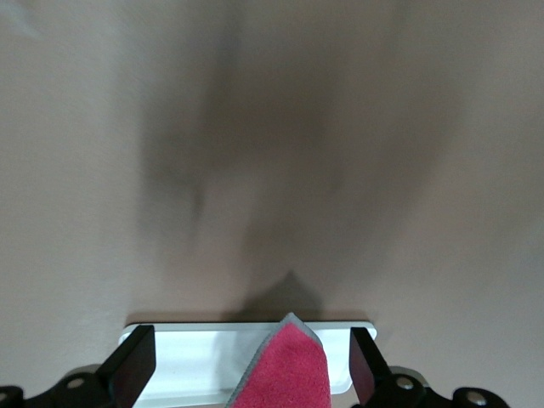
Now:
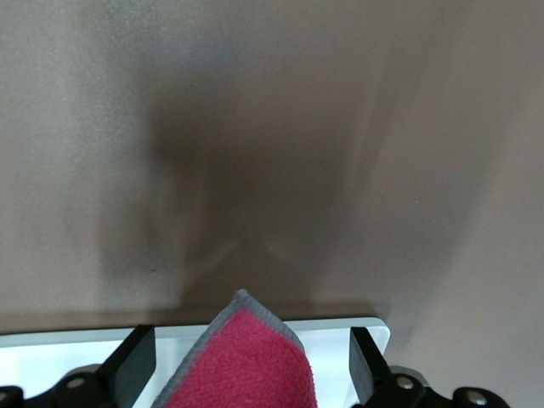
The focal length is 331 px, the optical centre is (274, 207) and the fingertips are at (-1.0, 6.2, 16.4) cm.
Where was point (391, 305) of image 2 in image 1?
[378, 312]
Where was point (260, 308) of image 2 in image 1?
[301, 325]
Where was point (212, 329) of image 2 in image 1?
[267, 341]
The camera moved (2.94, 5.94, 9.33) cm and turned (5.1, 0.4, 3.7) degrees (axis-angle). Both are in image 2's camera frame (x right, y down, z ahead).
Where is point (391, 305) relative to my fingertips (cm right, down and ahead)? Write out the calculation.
Match in image 1: (378, 312)
Lens distortion: small
Corrected for the turn = (378, 312) rotated by (-5.1, -0.4, -3.7) degrees = (386, 338)
Shift in y = 338 - 305 = 33 px
Pixels from centre = 338 - 207 = 131 px
Depth = (focal length × move down - pixels from centre × move ahead) / shift = (331 × 5.94 - 131 × 9.33) / 33 = (1966.14 - 1222.23) / 33 = 743.91 / 33 = 22.5 cm
Right of the camera = (x - centre x) × depth / focal length = (391 - 274) × 22.5 / 331 = 8.0 cm
Down from the camera = (y - centre y) × depth / focal length = (305 - 207) × 22.5 / 331 = 6.7 cm
Offset = (right, down, depth) - fingertips = (8.0, 6.7, 22.5) - (-1.0, 6.2, 16.4) = (9.0, 0.5, 6.1) cm
Between the fingers? no
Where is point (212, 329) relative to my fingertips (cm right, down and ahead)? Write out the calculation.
Match in image 1: (267, 341)
Lens distortion: small
Corrected for the turn = (267, 341) rotated by (-5.1, -0.4, -3.7) degrees = (274, 377)
Shift in x = 274 - 212 = 62 px
Pixels from centre = 274 - 274 = 0 px
Depth = (focal length × move right - pixels from centre × move ahead) / shift = (331 × 2.94 - 0 × 9.33) / 62 = (973.14 - 0) / 62 = 973.14 / 62 = 15.7 cm
Right of the camera = (x - centre x) × depth / focal length = (212 - 274) × 15.7 / 331 = -2.9 cm
Down from the camera = (y - centre y) × depth / focal length = (329 - 207) × 15.7 / 331 = 5.8 cm
Offset = (right, down, depth) - fingertips = (-2.9, 5.8, 15.7) - (-1.0, 6.2, 16.4) = (-1.9, -0.4, -0.7) cm
Between the fingers? yes
